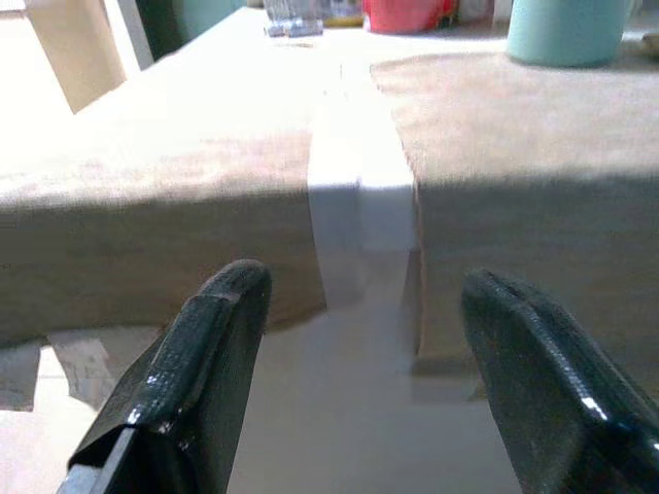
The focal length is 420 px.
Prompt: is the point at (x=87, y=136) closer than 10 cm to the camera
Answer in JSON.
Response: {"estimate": false}

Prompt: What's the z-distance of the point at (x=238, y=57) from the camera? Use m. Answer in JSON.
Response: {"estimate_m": 0.395}

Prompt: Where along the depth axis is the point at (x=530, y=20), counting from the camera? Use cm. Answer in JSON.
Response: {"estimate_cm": 28.0}

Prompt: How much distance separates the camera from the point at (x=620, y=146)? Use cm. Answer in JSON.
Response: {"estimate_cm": 18.1}

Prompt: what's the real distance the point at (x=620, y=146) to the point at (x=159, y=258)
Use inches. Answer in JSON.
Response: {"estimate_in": 8.4}

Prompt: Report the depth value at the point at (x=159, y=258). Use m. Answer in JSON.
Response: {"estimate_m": 0.195}

